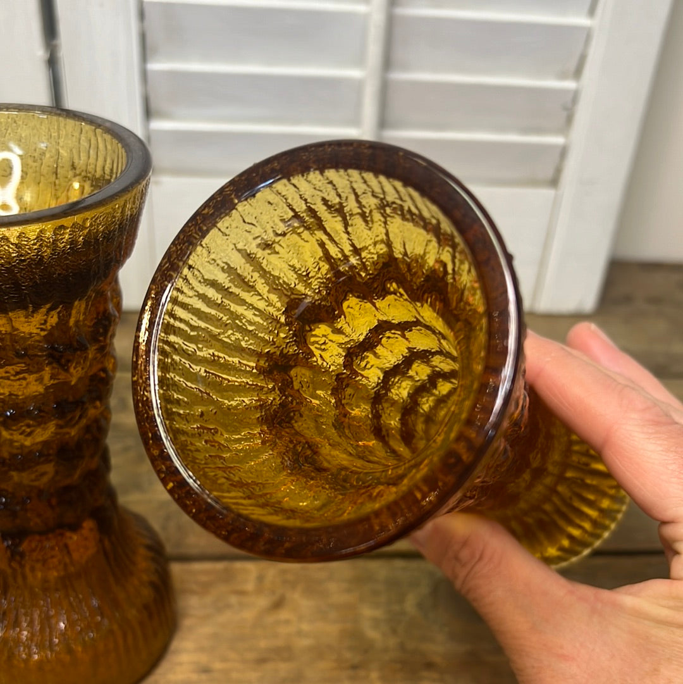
The distance between the lens and the amber glass vase near (353, 366) is twenty-nine centimetres.
The vase foot near (553, 490) appears at a camera distance of thirty centimetres.
Out of the point at (491, 405) and the point at (236, 374), closest to the camera is the point at (491, 405).
Looking at the point at (350, 393) and the point at (491, 363), the one further back is the point at (350, 393).
